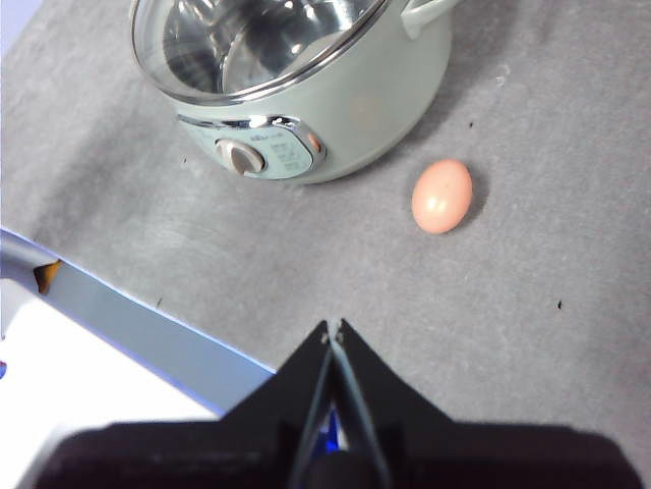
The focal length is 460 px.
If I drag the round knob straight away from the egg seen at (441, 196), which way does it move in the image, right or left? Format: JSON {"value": "left"}
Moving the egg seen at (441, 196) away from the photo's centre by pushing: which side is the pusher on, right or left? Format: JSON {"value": "left"}
